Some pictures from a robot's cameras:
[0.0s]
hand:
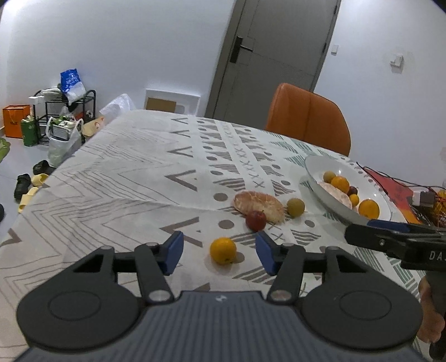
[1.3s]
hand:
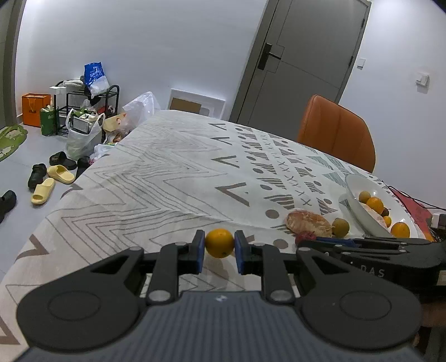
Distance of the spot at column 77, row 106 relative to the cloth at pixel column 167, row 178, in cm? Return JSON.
{"answer_cm": 186.2}
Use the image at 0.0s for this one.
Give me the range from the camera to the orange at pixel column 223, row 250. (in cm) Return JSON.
{"answer_cm": 18.2}
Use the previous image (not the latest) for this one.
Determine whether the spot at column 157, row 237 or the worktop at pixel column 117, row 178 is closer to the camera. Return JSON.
{"answer": "spot at column 157, row 237"}
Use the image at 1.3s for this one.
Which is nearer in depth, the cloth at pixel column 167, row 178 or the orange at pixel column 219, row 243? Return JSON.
{"answer": "orange"}
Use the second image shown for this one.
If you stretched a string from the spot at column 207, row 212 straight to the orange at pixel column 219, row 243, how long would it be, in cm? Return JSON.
{"answer_cm": 8.9}
